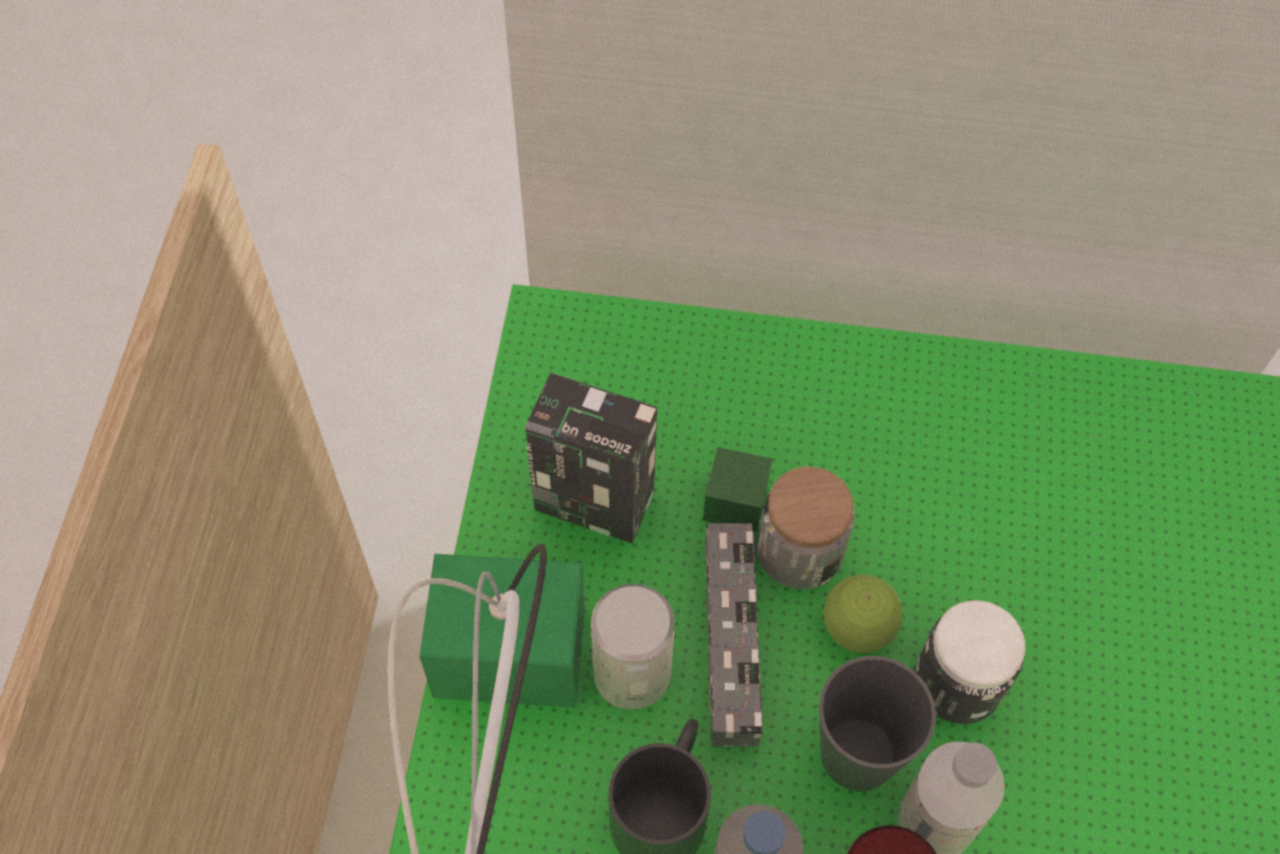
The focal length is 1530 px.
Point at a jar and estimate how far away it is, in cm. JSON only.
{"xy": [971, 661], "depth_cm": 121.9}
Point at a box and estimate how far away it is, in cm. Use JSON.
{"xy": [732, 636], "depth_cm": 128.9}
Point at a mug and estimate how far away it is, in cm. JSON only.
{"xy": [660, 798], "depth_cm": 125.7}
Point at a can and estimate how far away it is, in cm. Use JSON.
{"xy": [632, 646], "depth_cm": 119.7}
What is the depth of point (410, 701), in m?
2.237
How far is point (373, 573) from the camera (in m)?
2.336
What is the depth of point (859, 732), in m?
1.286
